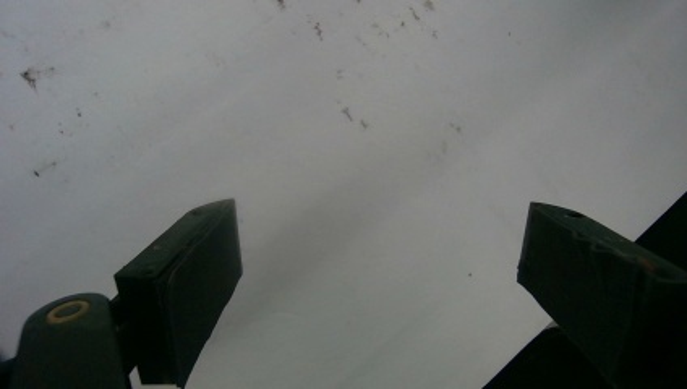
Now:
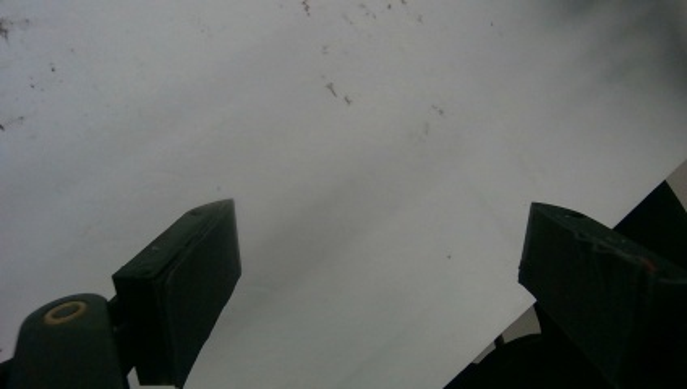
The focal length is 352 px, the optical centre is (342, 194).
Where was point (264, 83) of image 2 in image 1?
[281, 112]
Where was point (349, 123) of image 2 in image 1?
[366, 148]
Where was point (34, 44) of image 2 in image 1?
[61, 91]
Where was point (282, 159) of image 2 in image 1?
[302, 187]
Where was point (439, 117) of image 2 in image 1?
[457, 135]
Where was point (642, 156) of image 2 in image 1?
[670, 160]
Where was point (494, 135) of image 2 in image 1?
[514, 149]
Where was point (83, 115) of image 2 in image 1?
[109, 157]
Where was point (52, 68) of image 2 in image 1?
[78, 113]
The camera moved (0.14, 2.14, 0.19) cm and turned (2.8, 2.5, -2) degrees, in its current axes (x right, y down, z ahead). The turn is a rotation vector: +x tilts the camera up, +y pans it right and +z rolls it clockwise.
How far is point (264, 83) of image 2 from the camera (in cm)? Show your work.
Same point in image 1: (281, 112)
Lens distortion: small
With the camera's turn undone = (281, 112) rotated by (-2.8, -2.5, 2) degrees = (268, 127)
Disparity in y = 127 - 83 = 44 px
Pixels from centre = 127 - 194 = -67 px
Depth = (focal length * move down - pixels from centre * move ahead) / disparity = (352 * 2.14 - (-67) * 0.19) / 44 = (753.28 - (-12.73)) / 44 = 766.01 / 44 = 17.4 cm
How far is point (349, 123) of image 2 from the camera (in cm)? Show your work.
Same point in image 1: (366, 148)
Lens distortion: small
With the camera's turn undone = (366, 148) rotated by (-2.8, -2.5, 2) degrees = (352, 166)
Disparity in y = 166 - 123 = 43 px
Pixels from centre = 166 - 194 = -28 px
Depth = (focal length * move down - pixels from centre * move ahead) / disparity = (352 * 2.14 - (-28) * 0.19) / 43 = (753.28 - (-5.32)) / 43 = 758.6 / 43 = 17.6 cm
